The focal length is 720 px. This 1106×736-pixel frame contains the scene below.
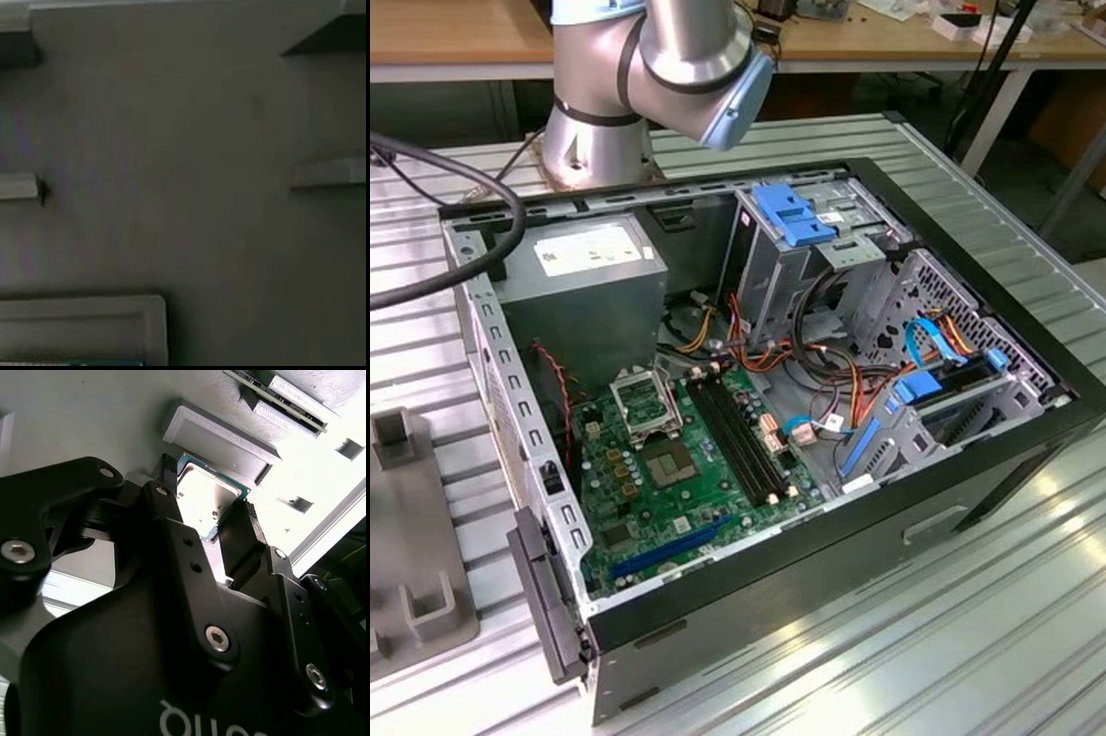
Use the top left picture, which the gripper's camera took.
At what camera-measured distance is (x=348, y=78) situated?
0.190m

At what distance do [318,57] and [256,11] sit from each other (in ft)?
0.062

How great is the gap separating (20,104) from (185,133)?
0.137 feet

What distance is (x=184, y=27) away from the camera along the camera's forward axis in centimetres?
18.3

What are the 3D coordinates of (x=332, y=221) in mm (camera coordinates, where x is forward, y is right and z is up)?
(189, 36, -10)

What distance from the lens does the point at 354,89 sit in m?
0.190

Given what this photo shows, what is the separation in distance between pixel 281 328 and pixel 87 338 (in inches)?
1.95

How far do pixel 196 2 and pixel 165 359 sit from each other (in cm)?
8.7

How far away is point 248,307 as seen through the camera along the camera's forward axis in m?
0.185

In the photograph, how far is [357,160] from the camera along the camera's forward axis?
0.152 metres

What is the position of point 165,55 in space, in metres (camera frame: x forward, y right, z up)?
(0.182, -0.005, 0.032)

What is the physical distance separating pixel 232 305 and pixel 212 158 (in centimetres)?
3.7

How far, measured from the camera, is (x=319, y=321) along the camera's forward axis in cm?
18.8

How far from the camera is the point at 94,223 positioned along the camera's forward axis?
0.587ft

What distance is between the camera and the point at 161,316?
169 millimetres

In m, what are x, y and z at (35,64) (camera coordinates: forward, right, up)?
(0.173, -0.036, 0.029)

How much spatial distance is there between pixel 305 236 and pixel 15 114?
3.07 inches

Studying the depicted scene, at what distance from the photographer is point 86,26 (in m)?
0.180
